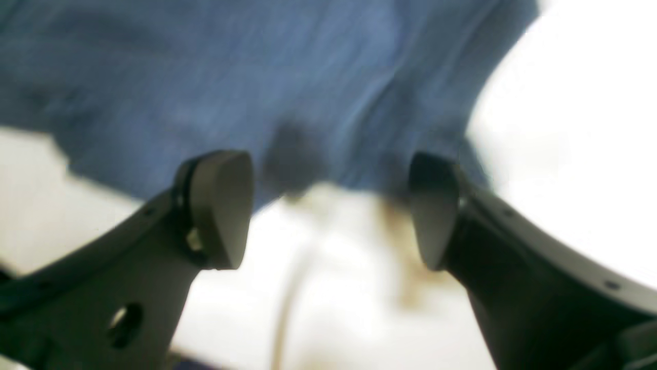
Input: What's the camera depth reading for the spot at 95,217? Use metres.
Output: 0.231 m.
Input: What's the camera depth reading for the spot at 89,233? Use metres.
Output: 0.233 m.
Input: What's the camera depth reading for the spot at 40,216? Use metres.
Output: 0.248 m.
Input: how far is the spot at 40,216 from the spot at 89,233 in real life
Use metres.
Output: 0.061 m.
